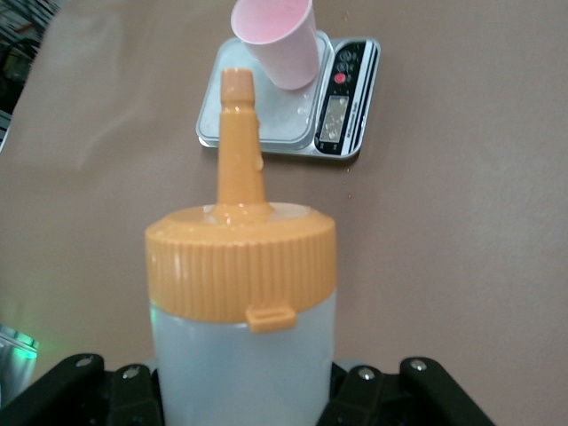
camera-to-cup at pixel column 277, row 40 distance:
0.294m
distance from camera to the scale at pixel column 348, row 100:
0.370m
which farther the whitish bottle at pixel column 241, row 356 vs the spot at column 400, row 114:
the spot at column 400, row 114
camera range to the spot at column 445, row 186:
0.332m
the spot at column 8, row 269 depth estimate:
0.517m
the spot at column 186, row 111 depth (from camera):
0.476m
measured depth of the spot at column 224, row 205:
0.086m
